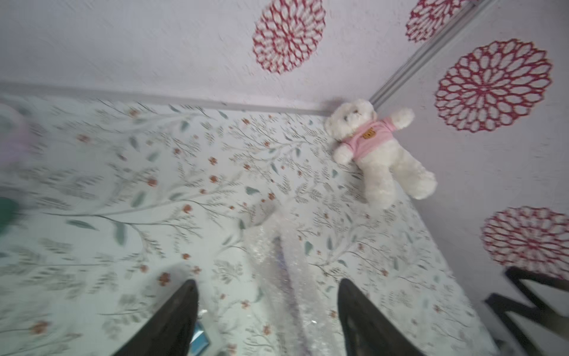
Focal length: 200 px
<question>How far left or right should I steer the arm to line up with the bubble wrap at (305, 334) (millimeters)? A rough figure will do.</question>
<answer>right by 50</answer>
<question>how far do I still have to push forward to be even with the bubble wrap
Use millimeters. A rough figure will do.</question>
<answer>97</answer>
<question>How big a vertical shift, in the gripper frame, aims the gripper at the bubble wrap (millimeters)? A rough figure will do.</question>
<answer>down by 232</answer>
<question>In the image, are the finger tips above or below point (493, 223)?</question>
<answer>below</answer>
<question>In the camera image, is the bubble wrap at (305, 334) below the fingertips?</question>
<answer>yes</answer>
